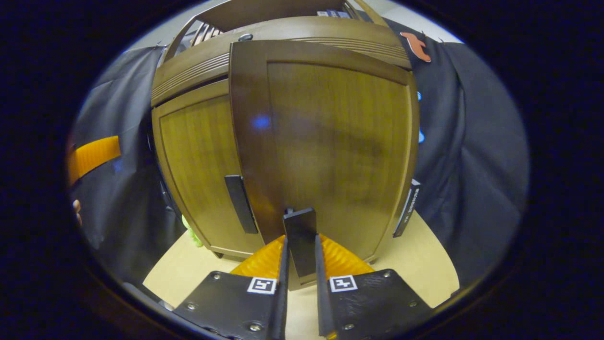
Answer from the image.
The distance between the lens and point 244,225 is 28 cm.
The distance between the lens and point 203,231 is 35 cm.
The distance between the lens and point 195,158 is 26 cm.
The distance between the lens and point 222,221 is 32 cm.
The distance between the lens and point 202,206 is 31 cm.
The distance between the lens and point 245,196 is 25 cm.
